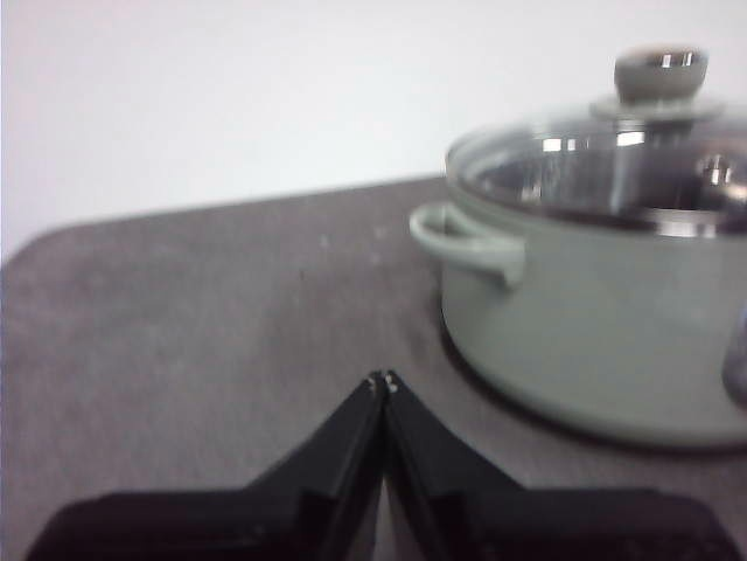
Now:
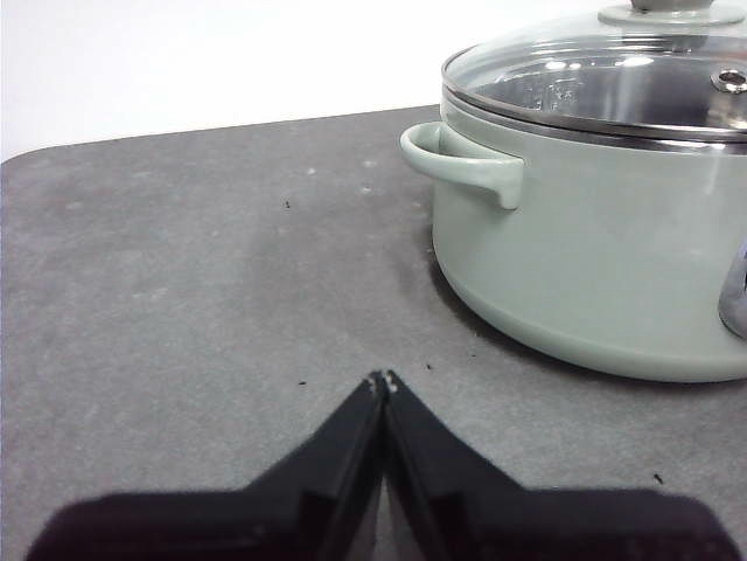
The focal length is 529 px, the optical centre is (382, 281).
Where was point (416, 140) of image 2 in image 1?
[423, 221]
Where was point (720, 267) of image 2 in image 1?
[718, 337]
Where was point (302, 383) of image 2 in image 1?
hidden
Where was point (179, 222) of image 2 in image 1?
[197, 294]
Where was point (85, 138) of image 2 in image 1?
[110, 214]
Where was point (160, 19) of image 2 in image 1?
[183, 105]
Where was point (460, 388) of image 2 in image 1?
hidden
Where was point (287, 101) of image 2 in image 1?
[301, 175]
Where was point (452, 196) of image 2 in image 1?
[458, 270]
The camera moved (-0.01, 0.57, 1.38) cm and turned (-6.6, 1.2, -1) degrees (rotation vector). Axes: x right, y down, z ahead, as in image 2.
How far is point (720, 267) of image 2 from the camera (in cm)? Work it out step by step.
Same point in image 1: (718, 337)
Lens distortion: small
With the camera's turn undone = (718, 337) rotated by (6.6, -1.2, 1) degrees = (700, 281)
Disparity in x = 700 - 720 = -20 px
Pixels from centre = 700 - 382 = 318 px
Depth = (focal length × move right - pixels from centre × move ahead) / disparity = (529 × (-0.01) - 318 × 1.38) / (-20) = (-5.29 - 438.84) / (-20) = -444.13 / (-20) = 22.2 cm
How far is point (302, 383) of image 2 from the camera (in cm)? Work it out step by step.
Same point in image 1: hidden, so can't triangulate
Depth by eye ≈ 30.2 cm
